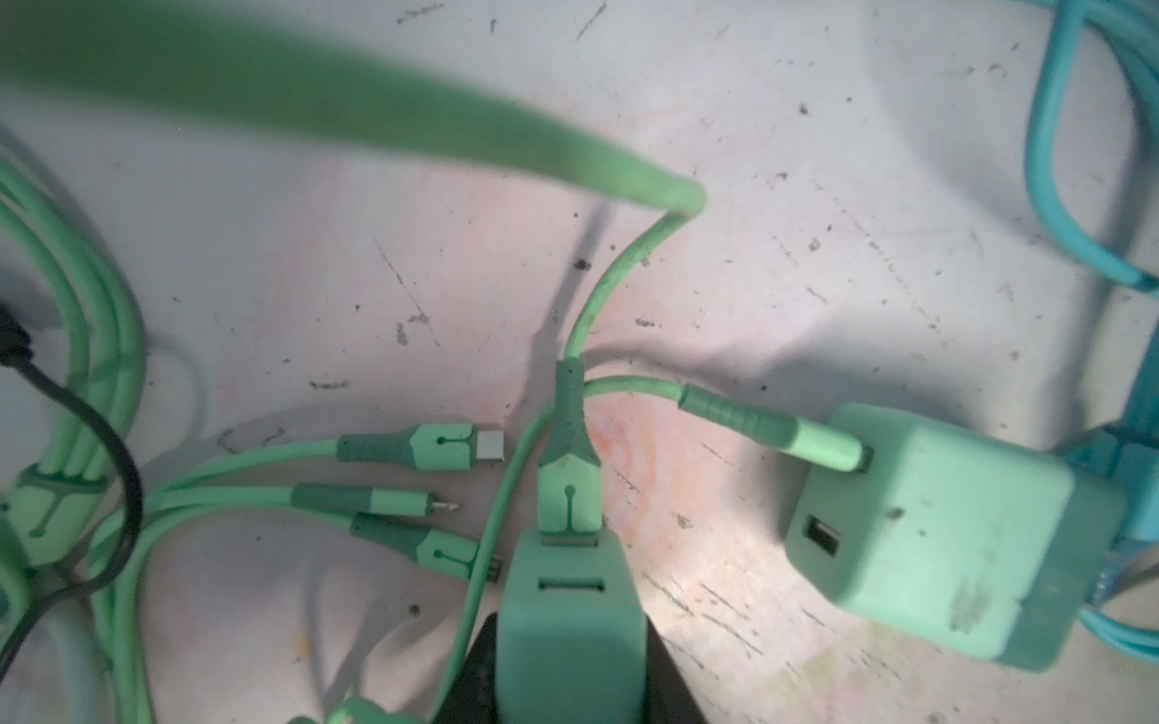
<question>How distant is the mint plug adapter at x=955, y=544 from the green USB connector at x=448, y=446?</question>
<answer>10.5 cm</answer>
<question>How distant is the green plug at x=569, y=486 from the mint-green plug at x=810, y=441?</question>
<answer>5.1 cm</answer>
<question>Longest side of the green USB connector at x=448, y=446 — how long?</question>
<answer>4.0 cm</answer>
